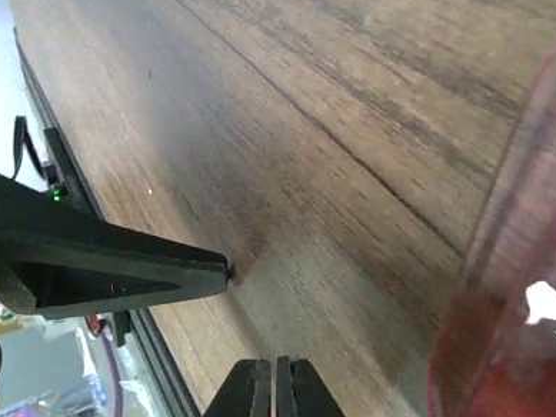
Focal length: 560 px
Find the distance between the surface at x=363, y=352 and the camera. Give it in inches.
4.1 in
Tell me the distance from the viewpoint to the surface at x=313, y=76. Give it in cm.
9.4 cm
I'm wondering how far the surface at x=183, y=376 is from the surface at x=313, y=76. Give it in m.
0.197 m
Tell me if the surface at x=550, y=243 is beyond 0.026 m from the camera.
yes
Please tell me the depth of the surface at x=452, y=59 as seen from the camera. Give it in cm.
6.6 cm
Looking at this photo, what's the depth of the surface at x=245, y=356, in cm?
16.8 cm
